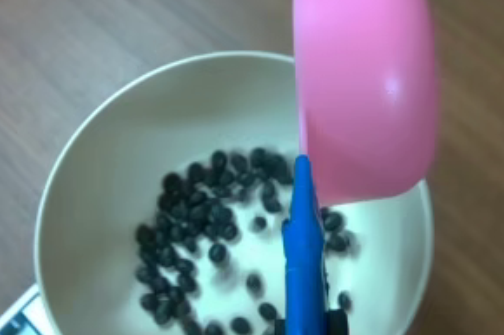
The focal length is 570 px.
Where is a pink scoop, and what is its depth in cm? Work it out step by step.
Pixel: (364, 44)
Edges: (296, 77), (434, 67)
Apparent span = sqrt((434 - 296)^2 + (77 - 67)^2) = 138 px
Actual span ≈ 3.1 cm
Distance = focal length * actual span / apparent span = 570 * 3.1 / 138 = 12.8 cm
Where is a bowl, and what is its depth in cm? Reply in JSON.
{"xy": [212, 101], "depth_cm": 29.2}
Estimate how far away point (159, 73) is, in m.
0.267
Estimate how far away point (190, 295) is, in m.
0.290
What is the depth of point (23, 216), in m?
0.344
